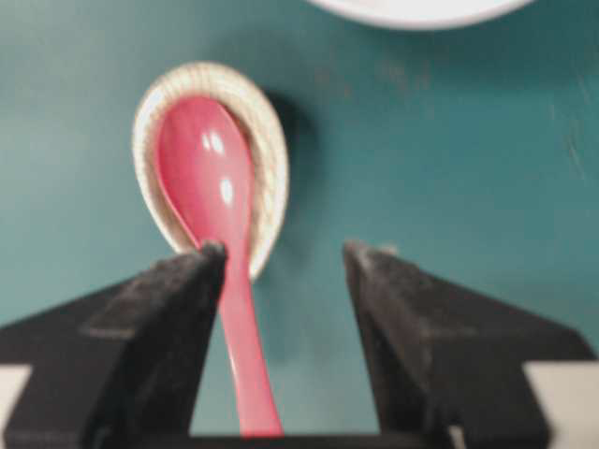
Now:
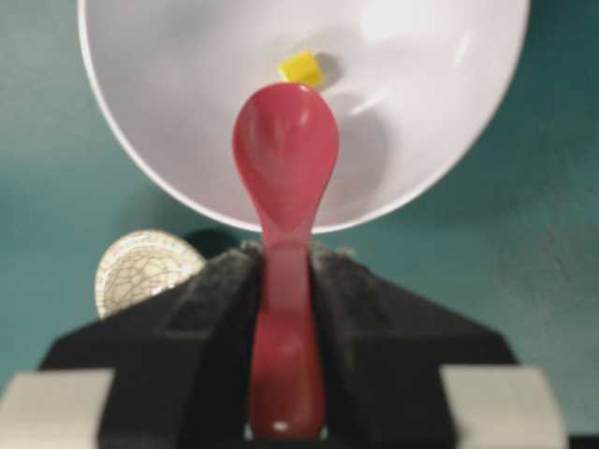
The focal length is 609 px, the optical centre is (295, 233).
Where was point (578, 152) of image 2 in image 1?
out of view
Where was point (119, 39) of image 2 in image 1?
out of view
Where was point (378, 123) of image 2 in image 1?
out of view
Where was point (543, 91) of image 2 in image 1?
out of view
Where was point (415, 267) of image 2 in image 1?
[479, 137]
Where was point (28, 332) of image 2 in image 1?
[19, 220]
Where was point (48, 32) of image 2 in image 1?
out of view
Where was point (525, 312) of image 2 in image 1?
[586, 185]
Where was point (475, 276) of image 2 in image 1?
[539, 147]
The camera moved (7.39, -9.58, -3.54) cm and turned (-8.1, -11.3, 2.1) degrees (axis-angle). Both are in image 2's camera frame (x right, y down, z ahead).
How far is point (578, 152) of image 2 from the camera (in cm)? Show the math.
Match in image 1: out of view, so can't triangulate
Depth by eye: about 24.3 cm
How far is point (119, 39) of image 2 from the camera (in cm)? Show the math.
Match in image 1: out of view, so can't triangulate
Depth by eye: about 22.1 cm
